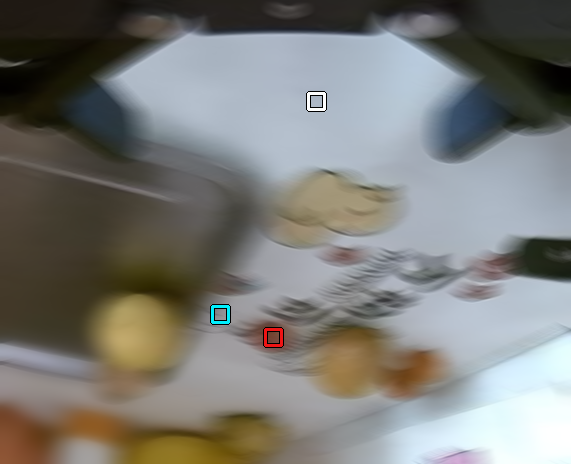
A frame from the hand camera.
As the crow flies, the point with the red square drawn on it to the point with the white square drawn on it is 7.6 inches.
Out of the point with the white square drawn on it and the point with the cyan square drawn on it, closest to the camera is the point with the white square drawn on it.
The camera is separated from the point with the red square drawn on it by 13.3 inches.
